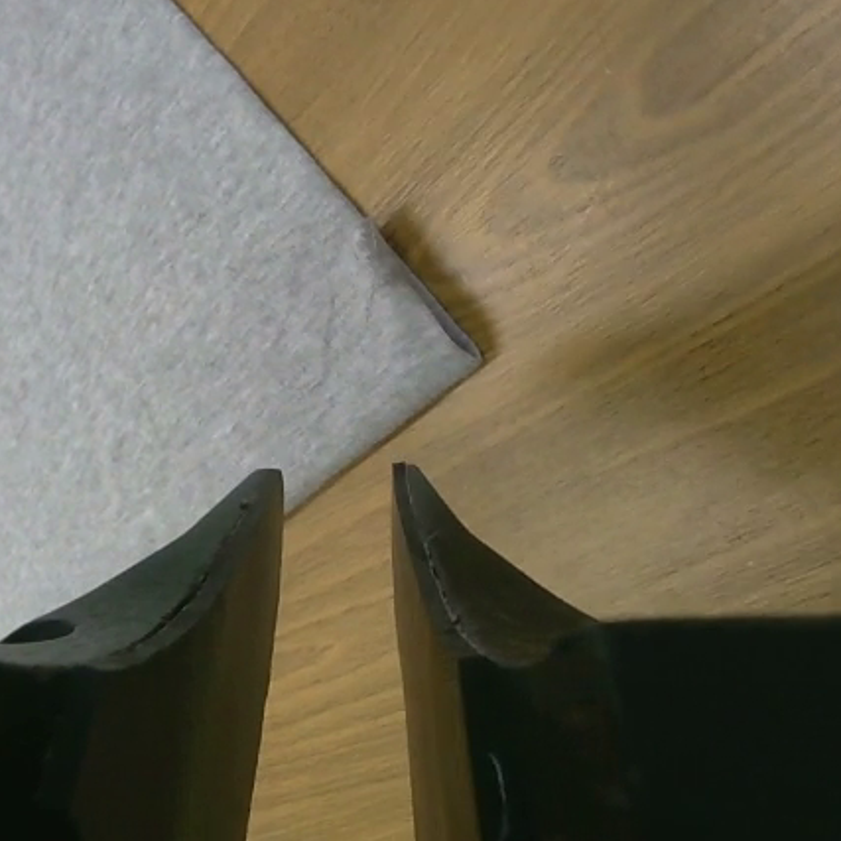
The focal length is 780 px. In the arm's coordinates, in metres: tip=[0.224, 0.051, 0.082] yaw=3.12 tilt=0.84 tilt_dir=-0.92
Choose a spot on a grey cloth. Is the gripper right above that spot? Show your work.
Grey cloth: pixel (50, 288)
Where the gripper would land: (476, 409)
Gap right in the picture: about -0.165 m
Gap up in the picture: about 0.021 m
Picture right, in the arm's axes = (cos(yaw), sin(yaw)) = (cos(3.12), sin(3.12)) = (-1.000, 0.022)
Picture up, in the arm's axes = (-sin(yaw), cos(yaw)) = (-0.022, -1.000)
Move = gap right * picture right + gap up * picture up = -0.165 * (-1.000, 0.022) + 0.021 * (-0.022, -1.000) = (0.165, -0.025) m
Goal = tip + move = (0.224, 0.051) + (0.165, -0.025) = (0.389, 0.026) m
Length of the move = sqrt(0.165^2 + (-0.025)^2) = 0.167 m
Lined up (within 0.02 m)? 0.167 >= 0.02, so no
